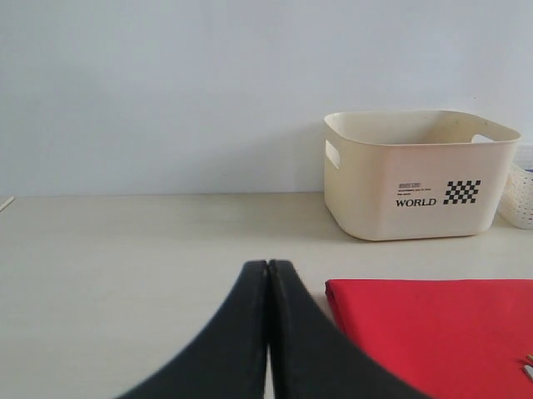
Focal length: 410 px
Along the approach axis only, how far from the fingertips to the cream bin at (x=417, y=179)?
about 390 millimeters
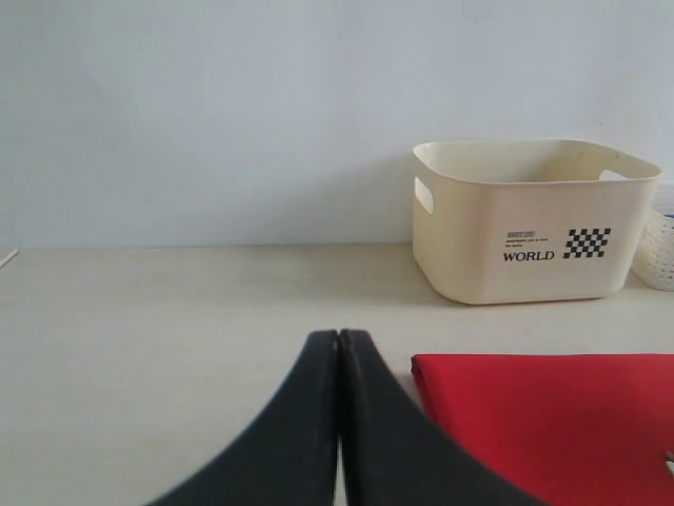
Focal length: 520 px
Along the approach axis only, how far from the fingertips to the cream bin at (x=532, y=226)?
about 388 millimeters
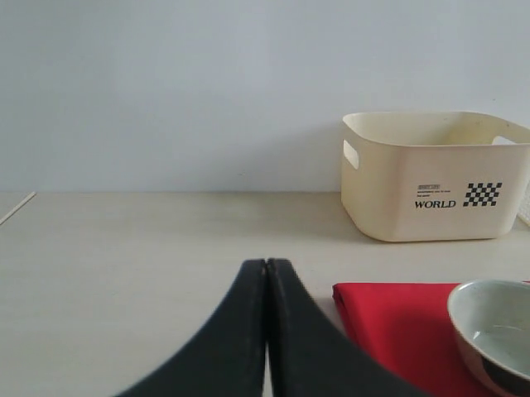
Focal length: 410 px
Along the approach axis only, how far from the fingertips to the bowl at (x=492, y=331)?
about 176 millimeters
